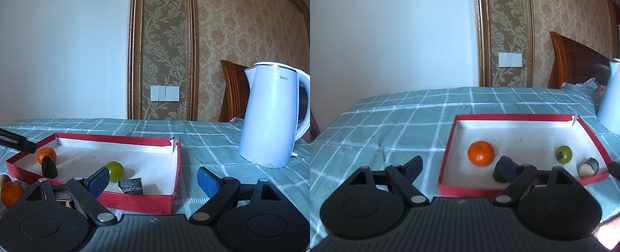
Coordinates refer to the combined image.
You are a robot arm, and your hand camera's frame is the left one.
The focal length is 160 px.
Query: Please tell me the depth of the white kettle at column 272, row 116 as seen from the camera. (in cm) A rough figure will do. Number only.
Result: 28
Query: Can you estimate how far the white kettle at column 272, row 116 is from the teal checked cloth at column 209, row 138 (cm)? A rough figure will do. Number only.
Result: 22
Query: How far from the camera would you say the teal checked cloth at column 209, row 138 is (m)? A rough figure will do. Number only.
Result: 0.48
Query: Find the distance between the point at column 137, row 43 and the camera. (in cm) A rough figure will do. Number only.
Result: 81
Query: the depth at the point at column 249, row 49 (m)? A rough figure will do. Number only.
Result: 1.07
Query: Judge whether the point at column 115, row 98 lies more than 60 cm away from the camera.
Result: yes
